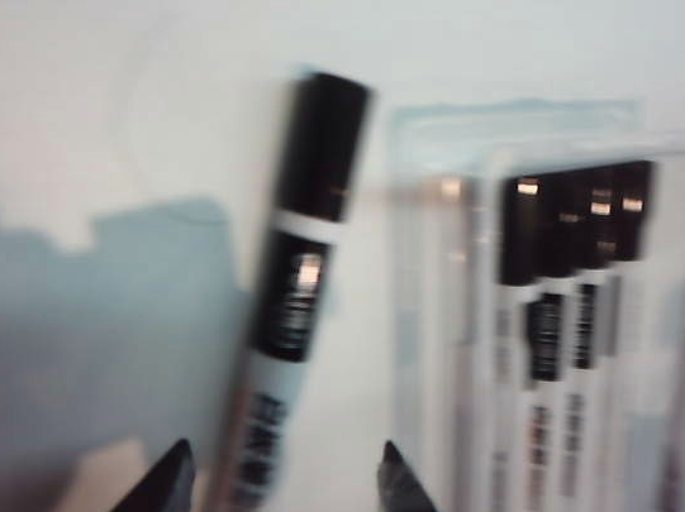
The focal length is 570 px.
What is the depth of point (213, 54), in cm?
11.8
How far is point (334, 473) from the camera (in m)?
0.158
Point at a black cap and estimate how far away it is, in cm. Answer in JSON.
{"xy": [332, 103], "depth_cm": 12.0}
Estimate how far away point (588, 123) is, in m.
0.181
